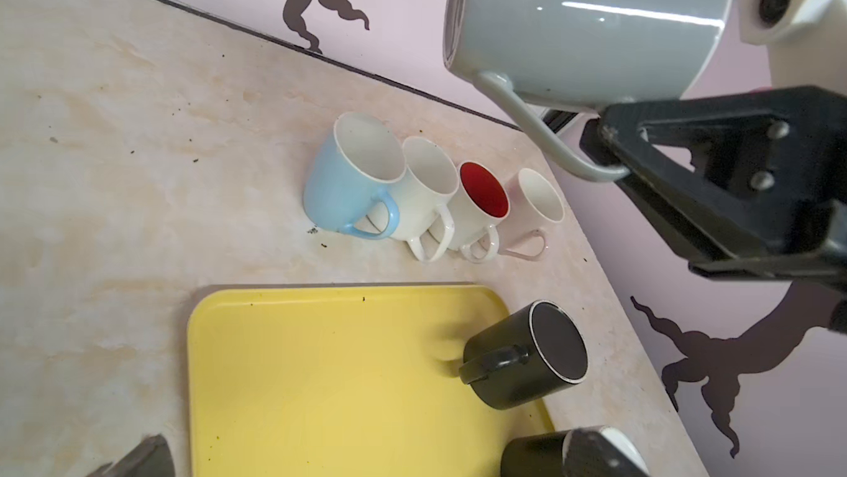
How much length does the black mug at (526, 357) have?
1: 119 mm
2: 71 mm
1
How far is the black mug at (526, 357) from me, looking through this camera?
1: 212 mm
2: 720 mm
3: 391 mm
4: 1326 mm
3
